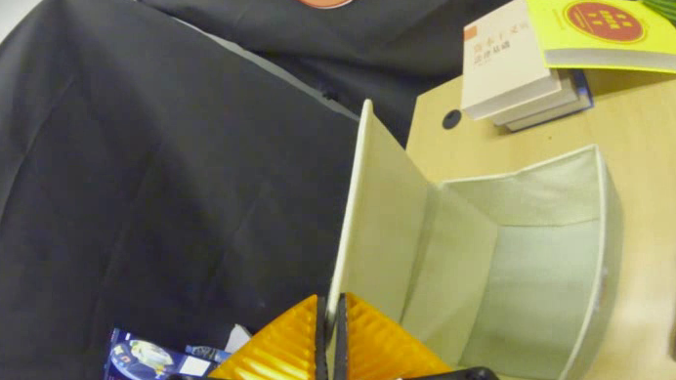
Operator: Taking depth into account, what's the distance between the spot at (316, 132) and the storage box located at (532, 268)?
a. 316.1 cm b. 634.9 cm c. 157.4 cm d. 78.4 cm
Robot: d.
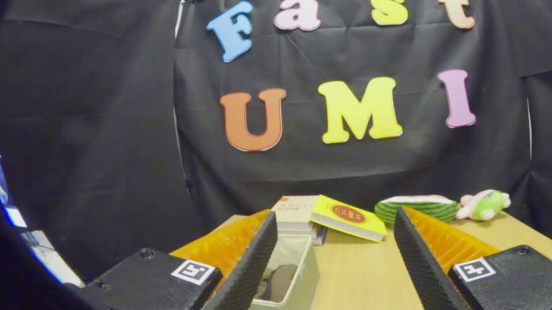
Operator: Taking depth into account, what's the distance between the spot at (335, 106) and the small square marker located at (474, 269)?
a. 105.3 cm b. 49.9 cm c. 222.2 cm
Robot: a.
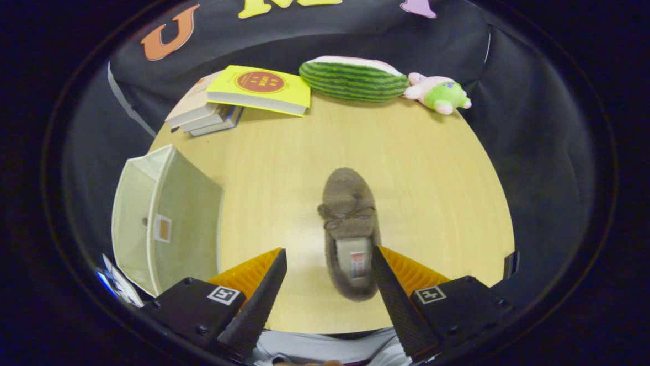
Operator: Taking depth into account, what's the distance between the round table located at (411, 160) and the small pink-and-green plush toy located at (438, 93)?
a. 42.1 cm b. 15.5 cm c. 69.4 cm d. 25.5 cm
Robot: d.
